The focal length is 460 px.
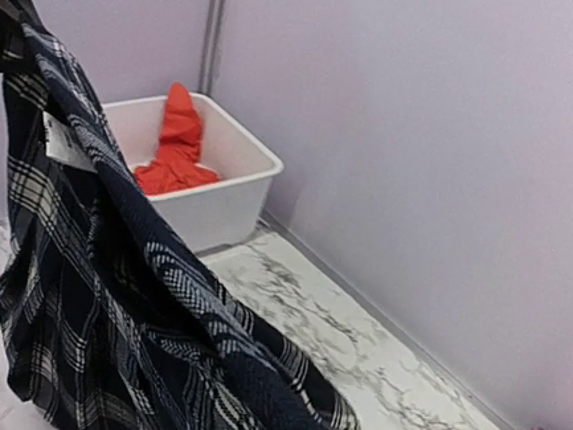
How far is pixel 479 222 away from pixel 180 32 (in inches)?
28.16

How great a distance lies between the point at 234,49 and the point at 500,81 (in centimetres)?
57.8

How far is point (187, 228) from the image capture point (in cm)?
73.2

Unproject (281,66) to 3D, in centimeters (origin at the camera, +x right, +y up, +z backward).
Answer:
(-1.2, 27.7, -82.5)

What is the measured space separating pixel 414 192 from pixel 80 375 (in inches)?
20.56

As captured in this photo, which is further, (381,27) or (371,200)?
(371,200)

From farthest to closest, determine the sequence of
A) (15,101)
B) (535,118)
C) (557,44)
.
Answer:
(535,118) → (557,44) → (15,101)

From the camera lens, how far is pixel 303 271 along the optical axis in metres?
0.830

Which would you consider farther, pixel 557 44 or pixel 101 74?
pixel 101 74

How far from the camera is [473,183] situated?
590mm

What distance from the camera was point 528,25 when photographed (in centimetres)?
46.9

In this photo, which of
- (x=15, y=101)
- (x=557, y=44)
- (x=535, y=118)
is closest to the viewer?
(x=15, y=101)

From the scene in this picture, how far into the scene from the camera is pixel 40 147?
0.301 meters

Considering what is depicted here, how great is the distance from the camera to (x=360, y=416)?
1.969 feet

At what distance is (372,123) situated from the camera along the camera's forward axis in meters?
0.700

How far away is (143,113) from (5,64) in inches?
25.14

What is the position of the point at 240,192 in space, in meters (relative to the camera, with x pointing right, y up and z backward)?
(-0.075, 0.037, -0.738)

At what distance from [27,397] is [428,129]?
62.9 cm

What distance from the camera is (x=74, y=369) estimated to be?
34.5 cm

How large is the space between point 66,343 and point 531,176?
1.804 ft

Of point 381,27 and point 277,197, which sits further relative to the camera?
point 277,197

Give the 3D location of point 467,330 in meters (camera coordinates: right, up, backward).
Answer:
(0.281, -0.178, -0.654)

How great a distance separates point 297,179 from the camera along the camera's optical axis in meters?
0.871
